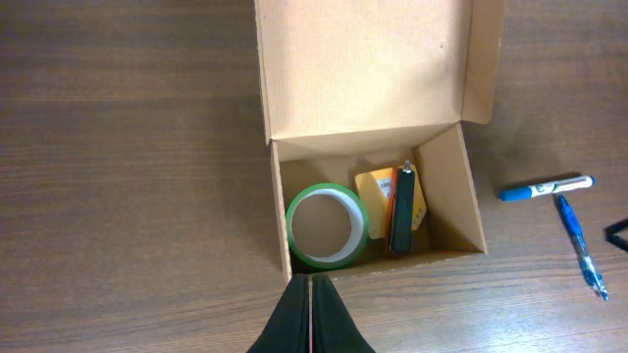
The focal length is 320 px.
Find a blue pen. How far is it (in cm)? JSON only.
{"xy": [592, 275], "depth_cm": 41.6}
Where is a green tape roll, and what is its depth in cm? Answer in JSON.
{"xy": [328, 189], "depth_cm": 35.0}
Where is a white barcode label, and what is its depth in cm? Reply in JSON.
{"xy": [383, 181], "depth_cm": 38.6}
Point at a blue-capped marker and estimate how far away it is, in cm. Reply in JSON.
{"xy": [524, 192], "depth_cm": 41.4}
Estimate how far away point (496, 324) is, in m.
0.39
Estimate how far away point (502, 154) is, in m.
0.44
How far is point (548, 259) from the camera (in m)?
0.42
